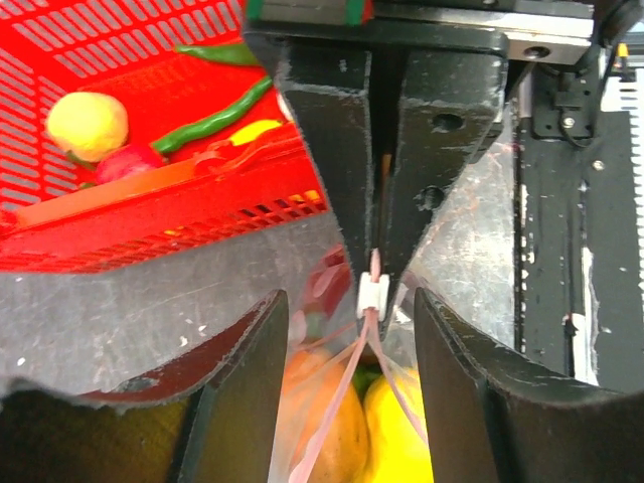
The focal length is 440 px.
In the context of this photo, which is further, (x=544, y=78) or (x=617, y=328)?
(x=544, y=78)

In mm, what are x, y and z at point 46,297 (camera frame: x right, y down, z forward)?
(-326, 67, 540)

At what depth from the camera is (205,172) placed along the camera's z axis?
0.25 meters

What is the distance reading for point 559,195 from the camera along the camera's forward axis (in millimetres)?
435

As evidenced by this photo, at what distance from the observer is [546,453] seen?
5.0 centimetres

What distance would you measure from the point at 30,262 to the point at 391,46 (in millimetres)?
412

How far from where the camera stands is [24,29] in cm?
49.5

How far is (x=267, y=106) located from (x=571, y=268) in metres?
0.38

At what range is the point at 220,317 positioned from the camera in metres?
0.49

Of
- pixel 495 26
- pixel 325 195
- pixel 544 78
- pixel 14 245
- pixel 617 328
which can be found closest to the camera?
pixel 495 26

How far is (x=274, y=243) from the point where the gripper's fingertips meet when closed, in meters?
0.35

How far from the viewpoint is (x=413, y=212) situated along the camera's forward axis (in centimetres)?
13.2

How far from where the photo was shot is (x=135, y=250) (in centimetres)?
44.4

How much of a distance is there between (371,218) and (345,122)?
0.04 m

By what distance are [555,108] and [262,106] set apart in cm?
32.8

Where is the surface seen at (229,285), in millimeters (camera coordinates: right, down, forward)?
(-101, 49, 493)

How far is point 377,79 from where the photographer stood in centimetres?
10.6

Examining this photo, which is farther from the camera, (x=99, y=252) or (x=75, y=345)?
(x=75, y=345)

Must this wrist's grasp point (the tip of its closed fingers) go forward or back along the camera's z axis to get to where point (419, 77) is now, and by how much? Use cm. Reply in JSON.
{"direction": "back", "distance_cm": 5.7}

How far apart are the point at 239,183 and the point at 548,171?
325mm

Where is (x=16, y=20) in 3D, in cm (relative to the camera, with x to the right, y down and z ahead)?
(-32.2, -23.4, 48.4)

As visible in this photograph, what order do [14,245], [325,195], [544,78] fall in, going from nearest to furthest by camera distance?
[325,195], [14,245], [544,78]

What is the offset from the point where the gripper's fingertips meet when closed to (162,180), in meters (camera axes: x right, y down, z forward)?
(-0.103, -0.055, 0.116)

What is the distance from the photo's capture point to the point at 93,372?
508 mm

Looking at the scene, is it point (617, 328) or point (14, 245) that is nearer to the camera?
point (14, 245)

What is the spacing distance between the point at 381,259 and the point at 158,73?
0.52 m

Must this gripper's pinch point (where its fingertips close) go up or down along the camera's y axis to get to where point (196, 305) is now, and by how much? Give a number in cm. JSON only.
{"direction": "down", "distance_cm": 5.2}
